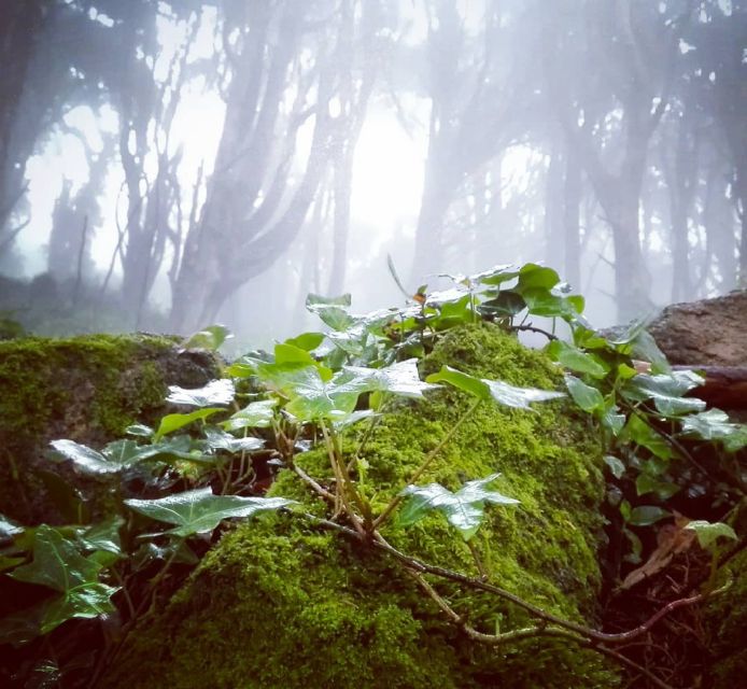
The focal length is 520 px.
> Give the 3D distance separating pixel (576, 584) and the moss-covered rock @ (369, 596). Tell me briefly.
About 12.6 centimetres.
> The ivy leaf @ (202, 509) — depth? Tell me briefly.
Estimated at 20.6 centimetres.
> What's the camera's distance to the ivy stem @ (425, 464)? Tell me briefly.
It's roughly 21.8 centimetres from the lens.
